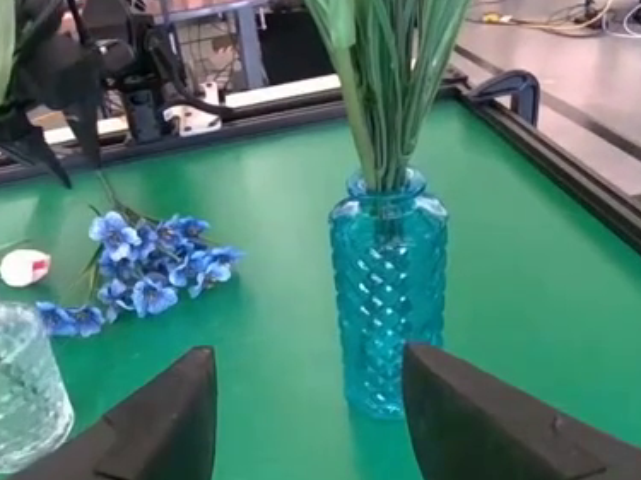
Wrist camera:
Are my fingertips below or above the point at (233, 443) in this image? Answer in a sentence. In the image, the fingertips are above the point at (233, 443).
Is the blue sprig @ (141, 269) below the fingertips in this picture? No.
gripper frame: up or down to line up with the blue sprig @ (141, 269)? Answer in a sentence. In the gripper frame, the vertical direction toward the blue sprig @ (141, 269) is down.
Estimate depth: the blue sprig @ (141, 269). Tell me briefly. Depth: 432 mm.
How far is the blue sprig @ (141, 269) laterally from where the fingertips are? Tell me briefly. Roughly 96 mm to the left for the blue sprig @ (141, 269).
